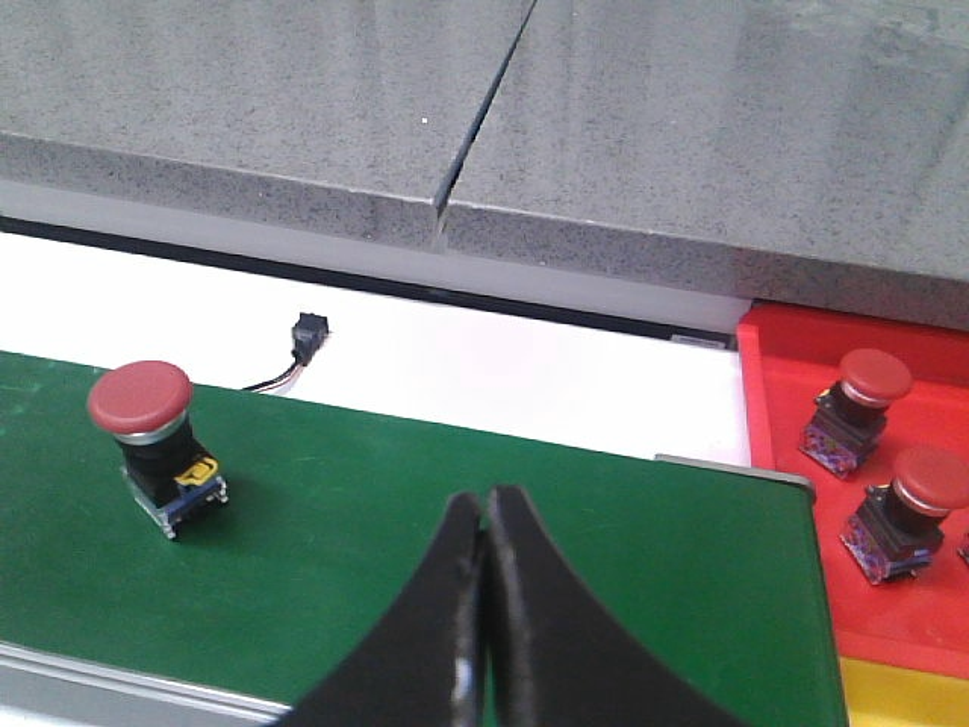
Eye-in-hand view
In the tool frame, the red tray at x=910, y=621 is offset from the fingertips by twenty-two centimetres to the right, twenty centimetres down and twenty-two centimetres forward.
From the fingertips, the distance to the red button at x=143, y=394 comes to twenty-two centimetres.
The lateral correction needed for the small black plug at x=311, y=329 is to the left.
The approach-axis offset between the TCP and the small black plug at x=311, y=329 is thirty-nine centimetres.
